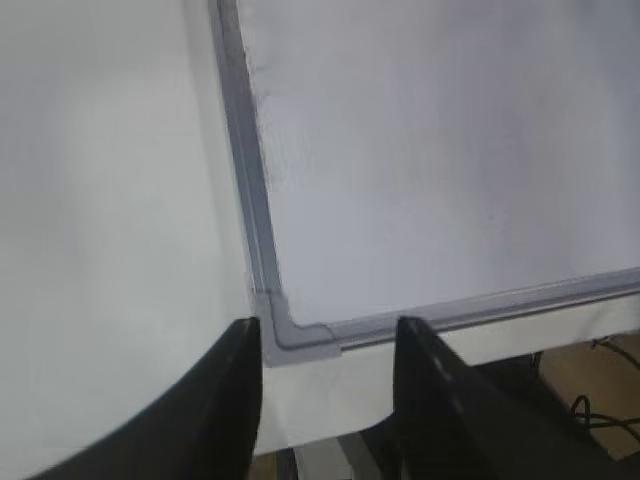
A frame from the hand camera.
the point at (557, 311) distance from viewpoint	13.8 in
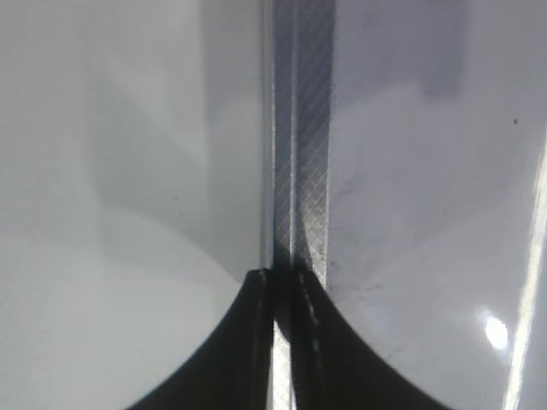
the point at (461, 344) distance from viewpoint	5.5 in
